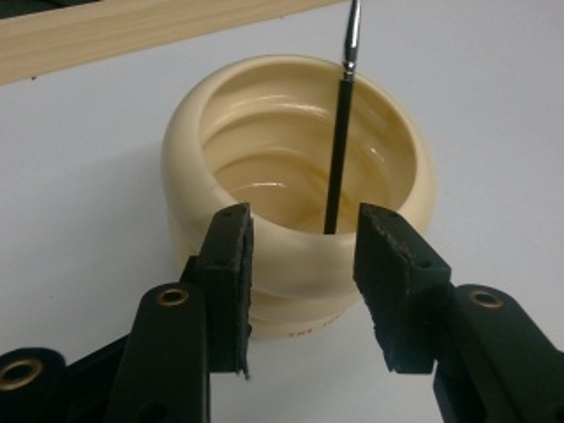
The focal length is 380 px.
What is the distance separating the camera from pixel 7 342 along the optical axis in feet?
0.569

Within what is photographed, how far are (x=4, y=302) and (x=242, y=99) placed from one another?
15.1 centimetres

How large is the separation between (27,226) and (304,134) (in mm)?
155

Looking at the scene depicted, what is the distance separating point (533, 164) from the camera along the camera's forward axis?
296 mm

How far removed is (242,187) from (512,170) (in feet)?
0.678

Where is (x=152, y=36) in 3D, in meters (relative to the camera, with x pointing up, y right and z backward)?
(0.149, -0.110, -0.320)

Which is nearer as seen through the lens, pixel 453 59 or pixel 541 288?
pixel 541 288

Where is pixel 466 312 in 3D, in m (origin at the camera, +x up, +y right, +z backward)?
(-0.017, 0.032, -0.067)

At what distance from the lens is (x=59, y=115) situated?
0.778ft

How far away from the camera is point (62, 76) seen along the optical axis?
0.826ft

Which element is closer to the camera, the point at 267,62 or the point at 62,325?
the point at 267,62

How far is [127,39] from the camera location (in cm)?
31.2

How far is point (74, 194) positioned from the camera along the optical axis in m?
0.214

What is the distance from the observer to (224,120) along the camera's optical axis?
16.9 cm

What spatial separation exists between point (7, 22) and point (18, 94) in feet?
0.350

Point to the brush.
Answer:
(339, 150)

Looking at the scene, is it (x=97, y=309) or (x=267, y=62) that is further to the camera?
(x=97, y=309)

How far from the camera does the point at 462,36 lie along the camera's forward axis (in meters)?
0.366

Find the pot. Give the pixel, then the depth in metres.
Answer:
[189, 159], 0.125 metres
